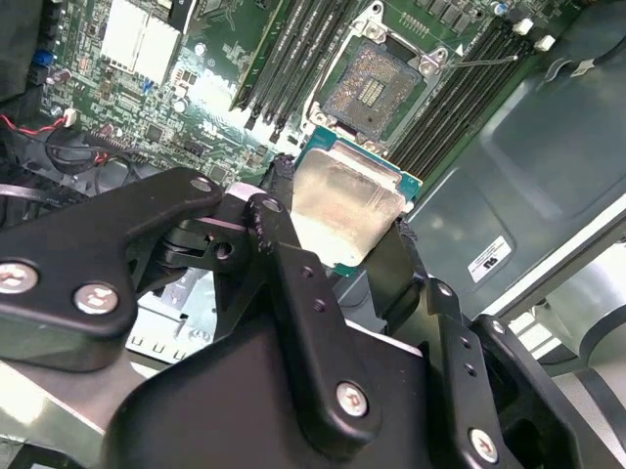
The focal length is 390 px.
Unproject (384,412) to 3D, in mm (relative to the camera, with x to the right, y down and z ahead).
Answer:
(14, 33, 71)

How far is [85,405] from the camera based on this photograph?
0.056m

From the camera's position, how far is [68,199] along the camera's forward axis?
0.871ft

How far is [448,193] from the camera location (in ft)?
1.016

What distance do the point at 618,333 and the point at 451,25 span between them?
27.3 centimetres

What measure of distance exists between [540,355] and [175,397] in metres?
0.550

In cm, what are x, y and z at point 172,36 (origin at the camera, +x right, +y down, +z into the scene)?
(-9.4, -13.3, 26.1)

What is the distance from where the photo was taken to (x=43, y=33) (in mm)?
264

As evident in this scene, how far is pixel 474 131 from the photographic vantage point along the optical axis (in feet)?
0.993

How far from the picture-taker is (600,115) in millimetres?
213

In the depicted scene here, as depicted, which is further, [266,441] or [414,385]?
[414,385]

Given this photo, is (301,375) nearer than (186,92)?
Yes

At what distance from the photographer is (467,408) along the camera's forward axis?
0.240 ft

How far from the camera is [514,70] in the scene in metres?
0.275

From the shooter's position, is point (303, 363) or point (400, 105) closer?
point (303, 363)

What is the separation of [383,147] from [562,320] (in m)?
0.243

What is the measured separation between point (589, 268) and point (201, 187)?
0.370m

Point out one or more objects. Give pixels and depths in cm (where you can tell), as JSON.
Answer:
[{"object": "thin wire lever", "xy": [479, 63]}, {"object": "cpu", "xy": [344, 207], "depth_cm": 14.4}]
